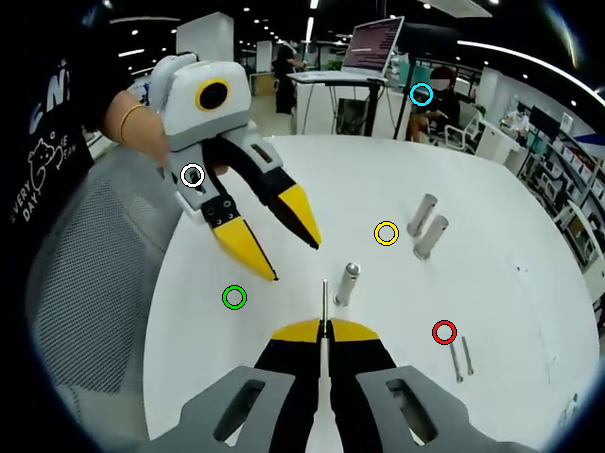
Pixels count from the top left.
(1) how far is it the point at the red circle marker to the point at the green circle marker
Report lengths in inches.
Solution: My estimate is 9.3 in.
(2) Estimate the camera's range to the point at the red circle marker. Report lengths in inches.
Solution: About 6.6 in from the camera.
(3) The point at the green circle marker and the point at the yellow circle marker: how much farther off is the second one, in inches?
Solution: Looks like 2.9 in.
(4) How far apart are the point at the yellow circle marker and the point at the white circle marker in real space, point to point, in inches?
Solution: 9.5 in
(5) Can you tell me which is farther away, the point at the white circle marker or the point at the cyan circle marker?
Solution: The point at the cyan circle marker is the farther one.
